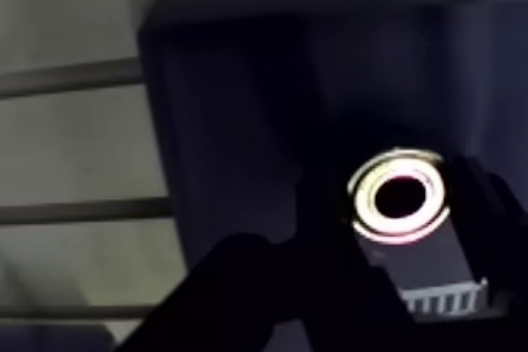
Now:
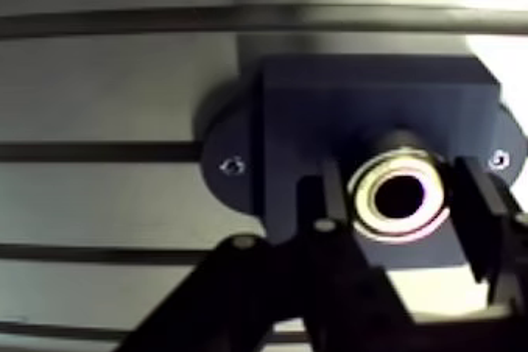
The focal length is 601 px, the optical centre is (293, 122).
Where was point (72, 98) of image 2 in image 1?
out of view
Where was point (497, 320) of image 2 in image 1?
on the gripper
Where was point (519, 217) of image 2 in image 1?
on the gripper
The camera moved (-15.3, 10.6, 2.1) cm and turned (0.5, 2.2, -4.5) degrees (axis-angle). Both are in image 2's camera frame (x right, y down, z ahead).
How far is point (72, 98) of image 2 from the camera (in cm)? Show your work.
In image 1: out of view, so can't triangulate
Depth ≈ 20.2 cm
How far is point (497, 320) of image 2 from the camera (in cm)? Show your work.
In image 1: it moves with the camera, so can't triangulate
Depth ≈ 10.4 cm
